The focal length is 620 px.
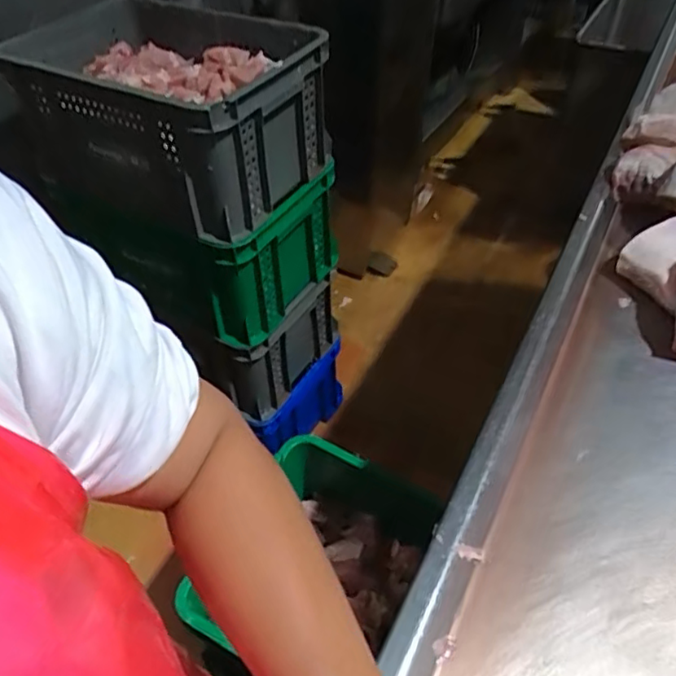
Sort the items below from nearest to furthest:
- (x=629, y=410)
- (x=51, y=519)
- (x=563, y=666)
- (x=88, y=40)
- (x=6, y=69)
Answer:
1. (x=51, y=519)
2. (x=563, y=666)
3. (x=629, y=410)
4. (x=6, y=69)
5. (x=88, y=40)

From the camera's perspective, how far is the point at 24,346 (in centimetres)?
23.0

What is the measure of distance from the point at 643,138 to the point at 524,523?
0.66m

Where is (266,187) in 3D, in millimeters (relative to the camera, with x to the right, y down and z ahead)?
(-124, -262, 1079)

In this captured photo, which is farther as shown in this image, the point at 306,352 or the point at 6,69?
the point at 306,352

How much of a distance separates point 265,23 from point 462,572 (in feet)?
3.28

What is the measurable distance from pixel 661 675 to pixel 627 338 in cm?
37.9

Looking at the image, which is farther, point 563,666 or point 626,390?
point 626,390

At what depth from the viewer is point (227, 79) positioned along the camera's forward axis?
1038 mm

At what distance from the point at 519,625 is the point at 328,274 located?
0.92 meters

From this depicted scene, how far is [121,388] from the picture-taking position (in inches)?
11.67

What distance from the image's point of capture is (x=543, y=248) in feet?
6.71

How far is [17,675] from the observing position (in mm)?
200

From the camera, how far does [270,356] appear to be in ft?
4.16

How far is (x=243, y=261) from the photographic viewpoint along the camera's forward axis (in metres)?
1.05

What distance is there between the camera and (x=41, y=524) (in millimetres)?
206

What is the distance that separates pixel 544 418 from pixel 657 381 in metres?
0.14

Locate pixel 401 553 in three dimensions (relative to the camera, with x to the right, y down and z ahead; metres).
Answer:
(0.108, 0.365, 1.070)

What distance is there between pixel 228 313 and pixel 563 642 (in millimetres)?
810

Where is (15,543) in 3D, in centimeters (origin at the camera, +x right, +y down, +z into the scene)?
(-10.3, 6.6, 19.9)

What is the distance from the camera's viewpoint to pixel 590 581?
56.5 centimetres

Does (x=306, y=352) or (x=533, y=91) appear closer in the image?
(x=306, y=352)

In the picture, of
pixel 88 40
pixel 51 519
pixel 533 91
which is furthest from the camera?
pixel 533 91
